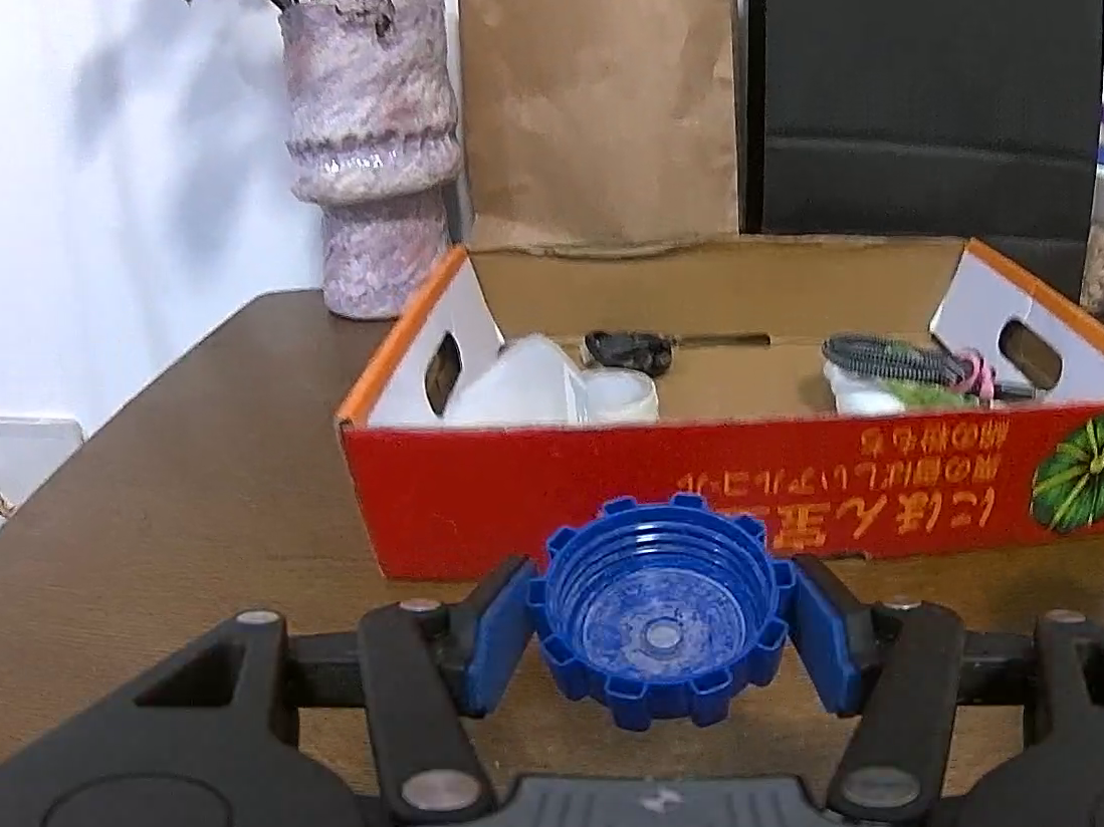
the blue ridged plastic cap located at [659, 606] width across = 5 cm
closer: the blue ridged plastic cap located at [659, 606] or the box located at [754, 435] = the blue ridged plastic cap
